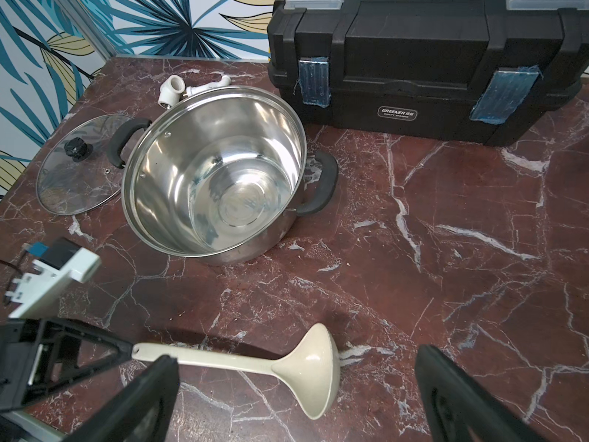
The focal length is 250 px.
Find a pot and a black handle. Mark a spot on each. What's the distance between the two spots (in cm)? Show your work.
Pot: pixel (211, 183), depth ≈ 46.4 cm
Black handle: pixel (122, 135), depth ≈ 37.5 cm
Gap across the image ≈ 11.9 cm
Depth gap = 46.4 − 37.5 = 8.9 cm
Straight-line distance = √(gap across the image² + depth gap²) = √(11.9² + 8.9²) = 14.9 cm
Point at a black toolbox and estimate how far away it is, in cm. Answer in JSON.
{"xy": [414, 55], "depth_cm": 32.3}
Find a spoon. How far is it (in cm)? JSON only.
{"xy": [307, 370], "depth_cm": 29.4}
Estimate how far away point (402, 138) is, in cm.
45.1
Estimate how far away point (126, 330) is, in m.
0.382
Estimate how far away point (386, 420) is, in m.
0.295
